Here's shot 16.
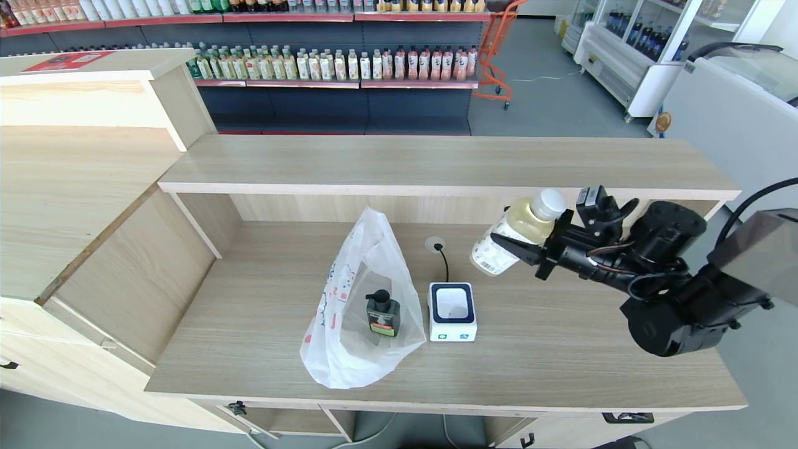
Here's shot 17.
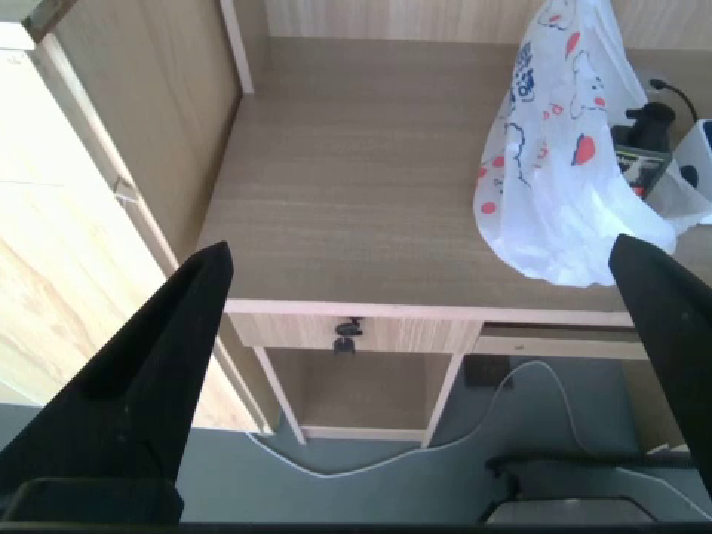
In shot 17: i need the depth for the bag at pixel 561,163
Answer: Estimated at 17.8in.
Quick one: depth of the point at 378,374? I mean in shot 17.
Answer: 42.3in or so.
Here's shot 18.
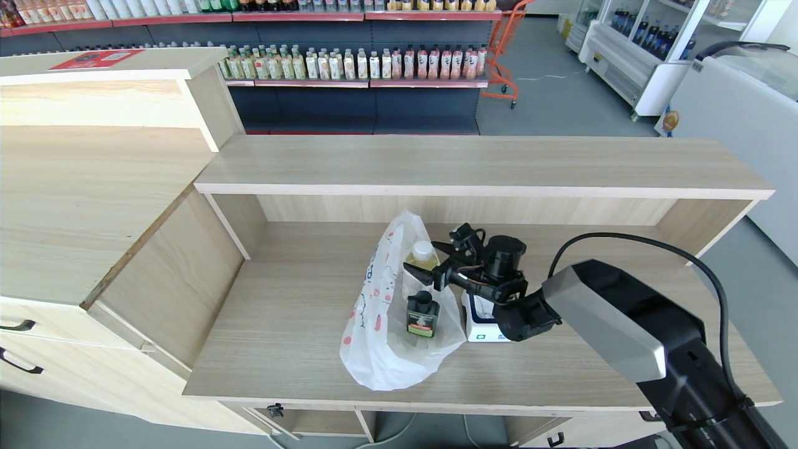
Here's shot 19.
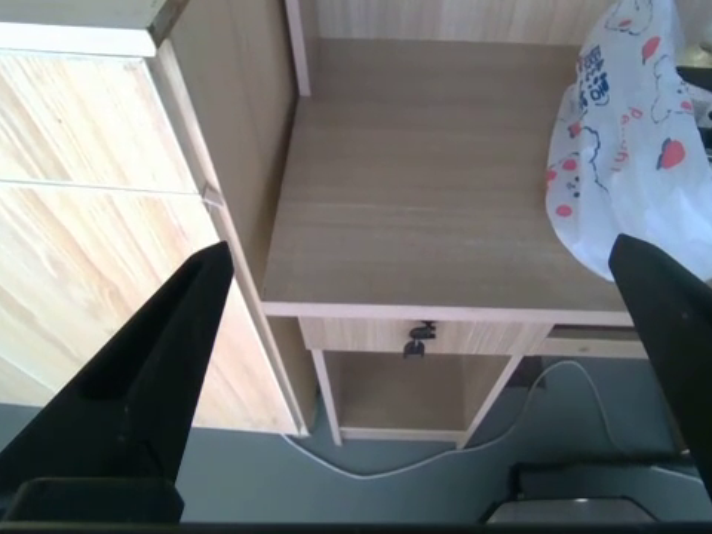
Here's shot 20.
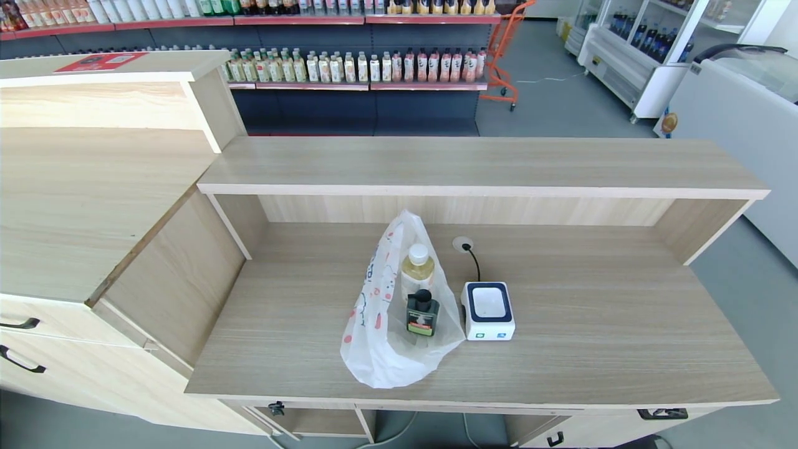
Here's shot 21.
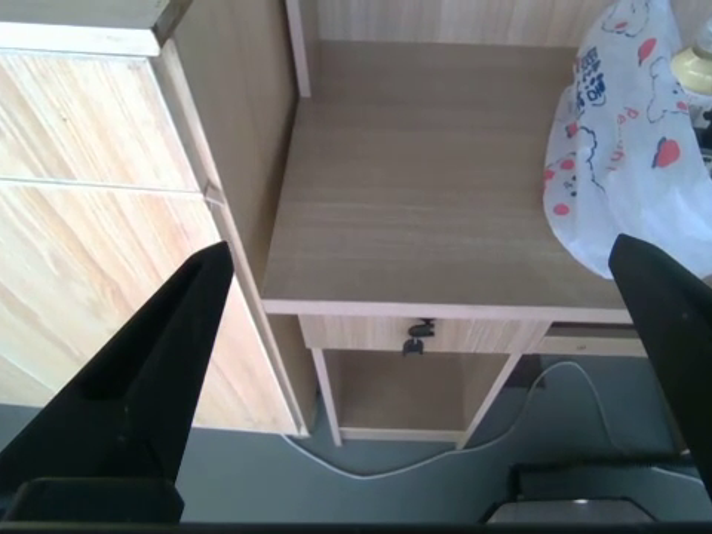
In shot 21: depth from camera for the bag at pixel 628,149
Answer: It's 18.6in away.
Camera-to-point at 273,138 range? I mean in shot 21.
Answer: Roughly 23.8in.
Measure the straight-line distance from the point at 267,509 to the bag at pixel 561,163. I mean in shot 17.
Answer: Straight line: 36.2in.
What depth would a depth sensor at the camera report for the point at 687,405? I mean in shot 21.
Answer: 3.8in or so.
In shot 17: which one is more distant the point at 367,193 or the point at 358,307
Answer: My answer is the point at 367,193.
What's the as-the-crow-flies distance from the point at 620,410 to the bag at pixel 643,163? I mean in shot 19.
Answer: Just about 34.3in.
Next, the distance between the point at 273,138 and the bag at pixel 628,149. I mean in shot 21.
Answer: About 15.3in.
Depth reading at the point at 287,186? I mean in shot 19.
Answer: It's 23.1in away.
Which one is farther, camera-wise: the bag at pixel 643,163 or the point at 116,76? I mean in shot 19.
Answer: the bag at pixel 643,163
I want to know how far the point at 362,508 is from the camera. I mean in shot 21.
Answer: The depth is 40.7in.
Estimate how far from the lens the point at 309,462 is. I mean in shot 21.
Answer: 42.7in.
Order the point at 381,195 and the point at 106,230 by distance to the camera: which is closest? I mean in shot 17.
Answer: The point at 106,230 is closer.
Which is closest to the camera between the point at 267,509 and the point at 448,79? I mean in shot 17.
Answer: The point at 448,79 is closest.
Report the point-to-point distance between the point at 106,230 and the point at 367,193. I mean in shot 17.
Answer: It comes to 10.8in.
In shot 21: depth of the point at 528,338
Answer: It's about 22.9in away.
